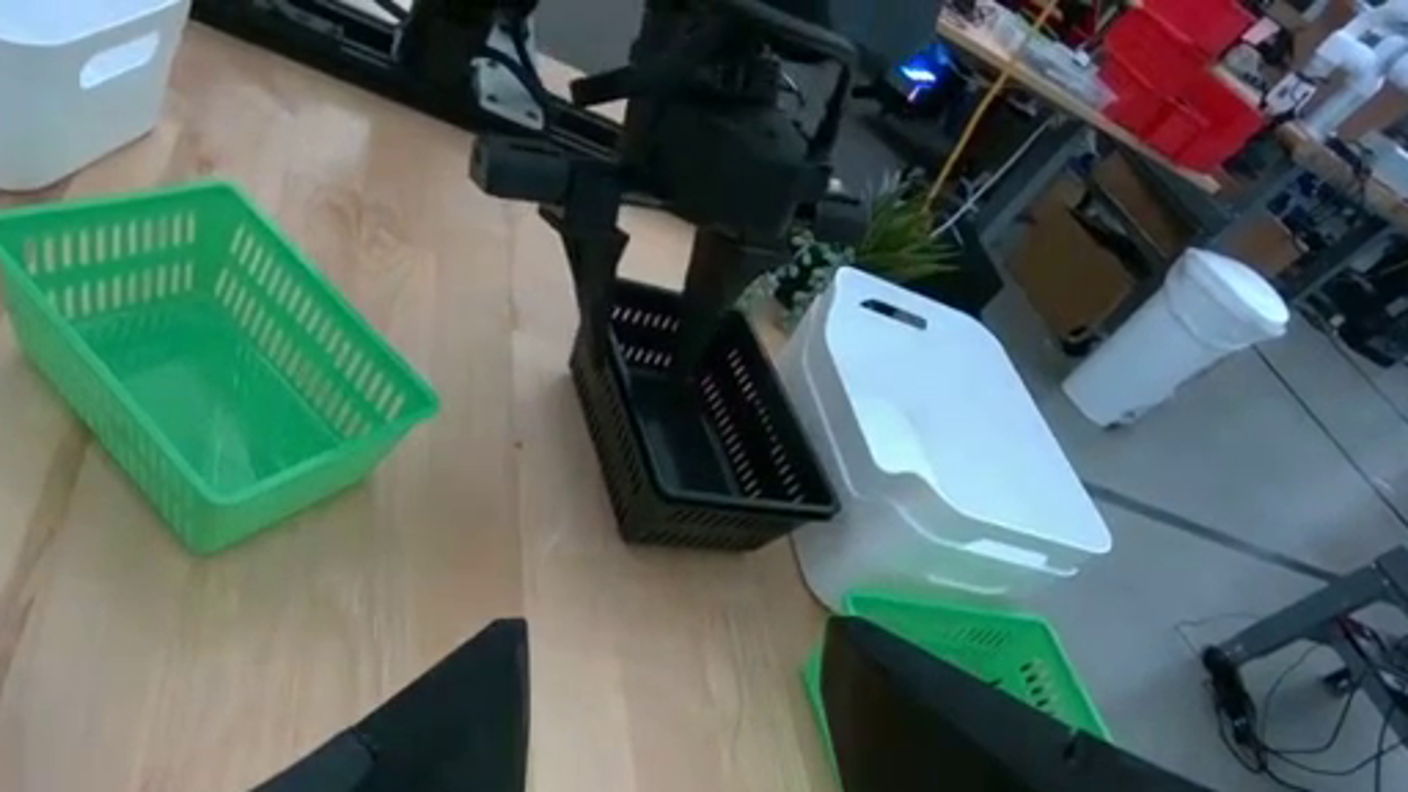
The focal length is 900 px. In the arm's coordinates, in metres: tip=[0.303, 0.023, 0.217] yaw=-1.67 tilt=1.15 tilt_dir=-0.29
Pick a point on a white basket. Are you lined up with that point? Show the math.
White basket: pixel (966, 521)
Spot straight below the gripper: below the picture
Error right in the picture ≈ 0.242 m
Error up in the picture ≈ 0.222 m
Picture right, in the arm's axes = (cos(yaw), sin(yaw)) = (cos(-1.67), sin(-1.67)) = (-0.099, -0.995)
Picture up, in the arm's axes = (-sin(yaw), cos(yaw)) = (0.995, -0.099)
Move = error right · picture right + error up · picture up = 0.242 · (-0.099, -0.995) + 0.222 · (0.995, -0.099) = (0.197, -0.263) m
Goal = tip + move = (0.303, 0.023) + (0.197, -0.263) = (0.500, -0.240) m
Distance to move = √(0.197² + (-0.263)²) = 0.329 m
Lined up (within 0.02 m)? 0.329 ≥ 0.02, so no
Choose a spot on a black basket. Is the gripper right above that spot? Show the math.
Black basket: pixel (705, 468)
Spot straight below the gripper: below the picture
Error right in the picture ≈ 0.155 m
Error up in the picture ≈ 0.298 m
Picture right, in the arm's axes = (cos(yaw), sin(yaw)) = (cos(-1.67), sin(-1.67)) = (-0.099, -0.995)
Picture up, in the arm's axes = (-sin(yaw), cos(yaw)) = (0.995, -0.099)
Move = error right · picture right + error up · picture up = 0.155 · (-0.099, -0.995) + 0.298 · (0.995, -0.099) = (0.281, -0.184) m
Goal = tip + move = (0.303, 0.023) + (0.281, -0.184) = (0.584, -0.161) m
Distance to move = √(0.281² + (-0.184)²) = 0.336 m
Lined up (within 0.02 m)? 0.336 ≥ 0.02, so no
